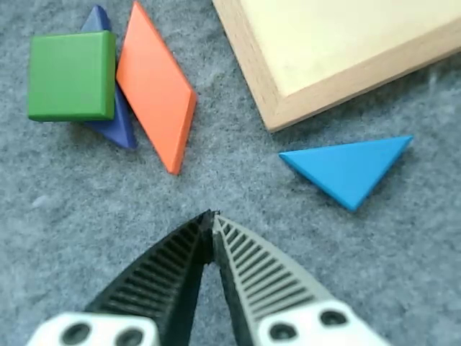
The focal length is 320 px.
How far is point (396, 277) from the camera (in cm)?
11.6
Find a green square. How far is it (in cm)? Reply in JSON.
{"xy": [73, 76], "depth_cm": 12.7}
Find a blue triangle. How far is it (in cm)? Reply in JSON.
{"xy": [349, 166], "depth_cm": 11.2}
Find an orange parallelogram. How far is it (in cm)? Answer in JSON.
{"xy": [155, 86], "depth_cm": 12.9}
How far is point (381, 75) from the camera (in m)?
0.117
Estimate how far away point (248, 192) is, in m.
0.127
